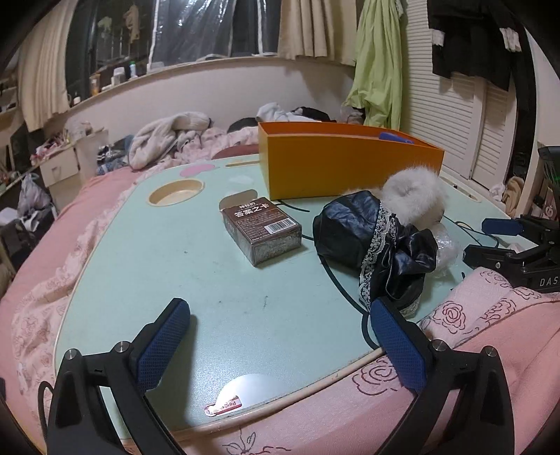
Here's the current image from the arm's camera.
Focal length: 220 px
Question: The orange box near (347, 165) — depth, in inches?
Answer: about 8.1 in

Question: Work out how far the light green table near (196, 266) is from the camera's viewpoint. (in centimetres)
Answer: about 14.6 cm

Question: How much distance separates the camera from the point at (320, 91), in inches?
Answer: about 47.9 in

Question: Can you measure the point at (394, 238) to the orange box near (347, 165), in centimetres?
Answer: about 12.3 cm

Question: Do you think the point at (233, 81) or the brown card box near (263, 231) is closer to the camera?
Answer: the brown card box near (263, 231)

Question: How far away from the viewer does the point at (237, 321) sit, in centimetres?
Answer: about 11.2 cm

